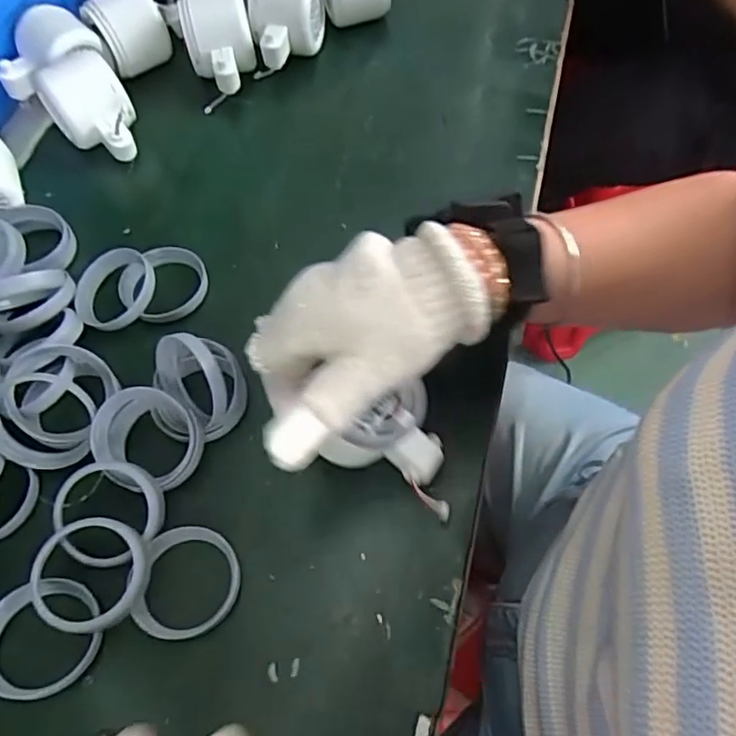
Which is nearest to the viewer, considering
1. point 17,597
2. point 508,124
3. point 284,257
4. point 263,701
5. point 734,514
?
point 734,514

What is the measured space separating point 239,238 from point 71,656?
29.1cm

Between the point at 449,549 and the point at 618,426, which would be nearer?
the point at 449,549

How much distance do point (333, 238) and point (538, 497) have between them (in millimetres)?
269

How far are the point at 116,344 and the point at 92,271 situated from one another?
5.8cm

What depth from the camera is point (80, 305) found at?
42.6 centimetres

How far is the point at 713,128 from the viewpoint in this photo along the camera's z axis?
2.552ft

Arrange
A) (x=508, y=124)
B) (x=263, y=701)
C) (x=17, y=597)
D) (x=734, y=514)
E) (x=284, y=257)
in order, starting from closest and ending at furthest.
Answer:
(x=734, y=514) → (x=263, y=701) → (x=17, y=597) → (x=284, y=257) → (x=508, y=124)

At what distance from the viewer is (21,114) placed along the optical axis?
1.739 ft

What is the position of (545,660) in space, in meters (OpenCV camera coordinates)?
(0.104, 0.171, 0.326)

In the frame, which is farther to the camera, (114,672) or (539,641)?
(539,641)

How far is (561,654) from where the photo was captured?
316mm

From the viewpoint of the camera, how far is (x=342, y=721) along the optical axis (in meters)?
0.284

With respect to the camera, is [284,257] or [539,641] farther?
[284,257]

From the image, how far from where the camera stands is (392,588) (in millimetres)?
314

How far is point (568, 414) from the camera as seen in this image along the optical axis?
0.516 m

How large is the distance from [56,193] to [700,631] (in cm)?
52.2

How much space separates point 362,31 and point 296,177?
0.200 meters

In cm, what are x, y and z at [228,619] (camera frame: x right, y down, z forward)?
(-7.4, 13.5, 30.9)

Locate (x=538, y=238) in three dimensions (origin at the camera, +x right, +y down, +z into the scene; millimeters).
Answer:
(86, -65, 294)

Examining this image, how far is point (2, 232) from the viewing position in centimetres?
43.8

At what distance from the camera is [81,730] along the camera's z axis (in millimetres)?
289

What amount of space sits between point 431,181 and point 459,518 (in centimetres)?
28.3
